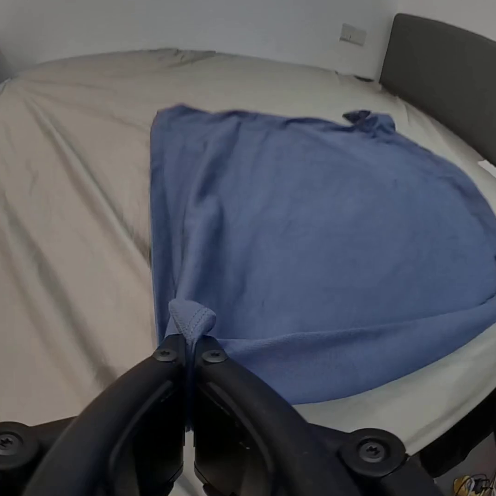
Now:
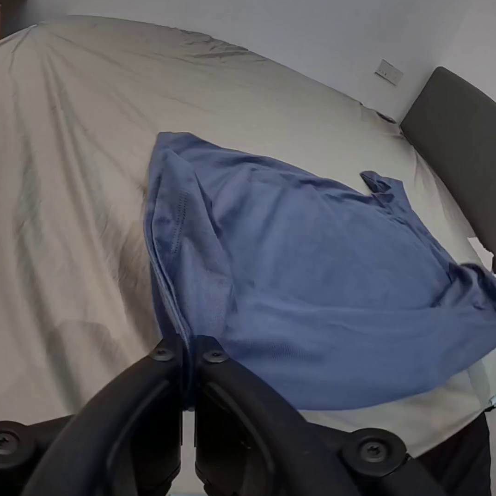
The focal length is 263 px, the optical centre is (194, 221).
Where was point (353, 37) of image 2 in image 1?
[310, 11]
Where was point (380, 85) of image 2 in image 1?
[349, 49]
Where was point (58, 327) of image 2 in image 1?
[89, 323]
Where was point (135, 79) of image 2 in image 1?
[117, 96]
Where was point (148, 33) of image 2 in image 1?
[118, 60]
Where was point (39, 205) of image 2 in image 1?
[52, 213]
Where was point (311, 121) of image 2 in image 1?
[294, 94]
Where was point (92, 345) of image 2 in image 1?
[133, 329]
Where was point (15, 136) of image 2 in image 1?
[16, 164]
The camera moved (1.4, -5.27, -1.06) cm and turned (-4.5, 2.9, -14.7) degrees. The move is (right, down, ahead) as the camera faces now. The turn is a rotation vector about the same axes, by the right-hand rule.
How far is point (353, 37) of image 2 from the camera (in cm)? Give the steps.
Match in image 1: (310, 11)
Lens distortion: too large to triangulate
Depth by eye ≈ 96.1 cm
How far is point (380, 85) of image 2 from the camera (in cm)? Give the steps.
Match in image 1: (349, 49)
Lens distortion: too large to triangulate
Depth by eye ≈ 111.4 cm
